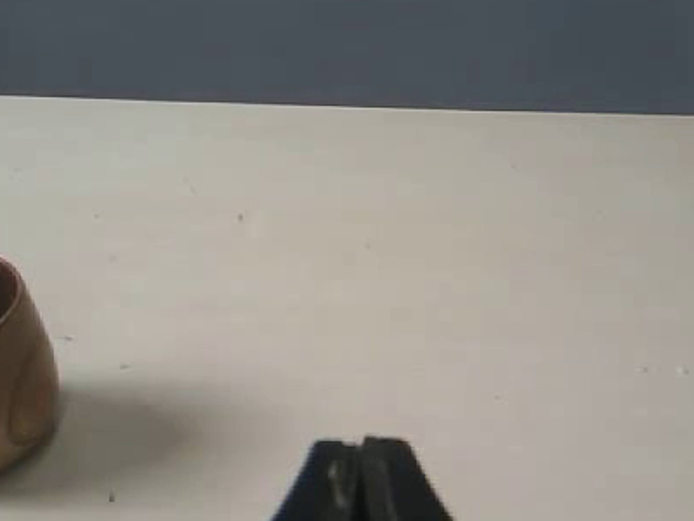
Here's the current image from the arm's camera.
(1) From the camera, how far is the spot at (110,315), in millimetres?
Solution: 455 mm, roughly.
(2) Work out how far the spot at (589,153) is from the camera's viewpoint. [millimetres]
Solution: The spot at (589,153) sits about 626 mm away.
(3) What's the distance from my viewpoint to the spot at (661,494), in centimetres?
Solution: It's about 35.9 cm away.
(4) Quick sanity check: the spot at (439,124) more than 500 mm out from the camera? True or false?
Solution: True
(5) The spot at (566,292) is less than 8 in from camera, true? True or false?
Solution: False
